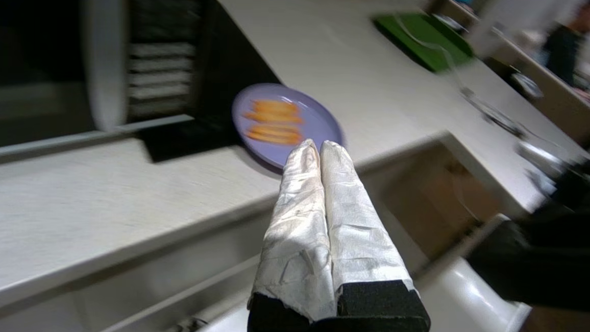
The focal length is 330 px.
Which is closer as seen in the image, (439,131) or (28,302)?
(28,302)

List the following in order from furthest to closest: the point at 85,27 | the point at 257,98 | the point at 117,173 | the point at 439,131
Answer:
the point at 439,131, the point at 257,98, the point at 117,173, the point at 85,27

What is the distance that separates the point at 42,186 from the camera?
373mm

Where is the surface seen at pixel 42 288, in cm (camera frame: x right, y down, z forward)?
(-25.2, 12.2, 31.9)

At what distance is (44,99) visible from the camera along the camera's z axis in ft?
1.067

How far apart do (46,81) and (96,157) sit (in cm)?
12.9

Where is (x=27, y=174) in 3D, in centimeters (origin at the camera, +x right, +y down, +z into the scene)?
(-31.2, 1.0, 37.5)

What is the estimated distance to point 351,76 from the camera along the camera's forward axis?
830mm

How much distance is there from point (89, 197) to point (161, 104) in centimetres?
14.2

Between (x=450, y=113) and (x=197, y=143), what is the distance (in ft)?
2.314

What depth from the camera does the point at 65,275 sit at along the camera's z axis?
13.02 inches

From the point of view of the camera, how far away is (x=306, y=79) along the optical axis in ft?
2.422

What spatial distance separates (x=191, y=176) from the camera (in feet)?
1.511

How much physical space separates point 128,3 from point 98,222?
237 mm

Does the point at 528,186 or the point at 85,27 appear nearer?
the point at 85,27

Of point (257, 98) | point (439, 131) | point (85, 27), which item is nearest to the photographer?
point (85, 27)

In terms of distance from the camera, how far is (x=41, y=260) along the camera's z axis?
12.85 inches

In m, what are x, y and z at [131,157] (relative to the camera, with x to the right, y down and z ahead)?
(-0.221, -0.011, 0.442)

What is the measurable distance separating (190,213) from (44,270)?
162mm

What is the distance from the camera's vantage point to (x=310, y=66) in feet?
2.568

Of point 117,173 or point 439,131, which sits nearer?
point 117,173

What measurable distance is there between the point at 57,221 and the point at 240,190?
0.221 m

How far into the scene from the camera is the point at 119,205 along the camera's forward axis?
39.5 cm
